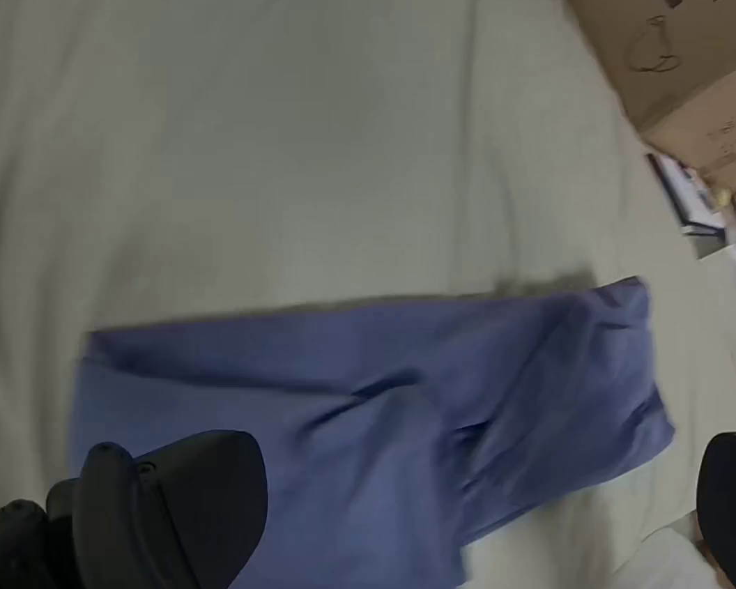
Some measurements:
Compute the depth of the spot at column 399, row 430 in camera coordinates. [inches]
9.0
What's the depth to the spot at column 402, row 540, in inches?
8.2
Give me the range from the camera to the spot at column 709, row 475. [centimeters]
6.0
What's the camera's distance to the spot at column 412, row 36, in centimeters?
36.3
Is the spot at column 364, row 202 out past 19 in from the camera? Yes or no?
no
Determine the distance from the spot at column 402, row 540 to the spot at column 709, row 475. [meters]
0.188
